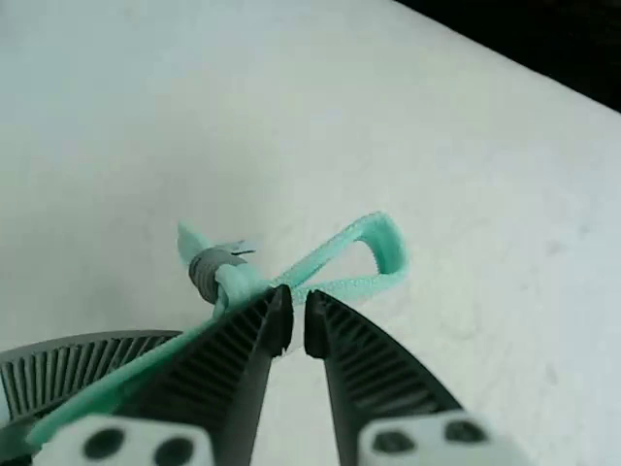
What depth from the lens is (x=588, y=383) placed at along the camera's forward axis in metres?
0.33

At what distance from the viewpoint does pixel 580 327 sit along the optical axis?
342mm

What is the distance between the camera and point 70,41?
15.17 inches

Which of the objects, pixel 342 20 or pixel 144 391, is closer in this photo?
pixel 144 391

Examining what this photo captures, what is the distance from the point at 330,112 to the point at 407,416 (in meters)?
0.33

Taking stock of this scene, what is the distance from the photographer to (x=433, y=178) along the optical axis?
0.37 metres

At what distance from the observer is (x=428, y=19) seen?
0.41 m

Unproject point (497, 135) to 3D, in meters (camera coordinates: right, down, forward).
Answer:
(0.156, -0.085, 0.382)

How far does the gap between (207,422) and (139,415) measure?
0.041 ft

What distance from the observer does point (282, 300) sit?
0.13 m

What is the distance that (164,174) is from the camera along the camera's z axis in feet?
1.17

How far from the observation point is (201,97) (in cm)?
37.7

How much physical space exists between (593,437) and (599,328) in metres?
0.08

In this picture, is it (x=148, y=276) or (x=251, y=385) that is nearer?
(x=251, y=385)

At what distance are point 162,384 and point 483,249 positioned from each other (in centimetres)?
31.2

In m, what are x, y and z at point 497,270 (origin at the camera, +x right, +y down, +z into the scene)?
(0.143, 0.029, 0.350)
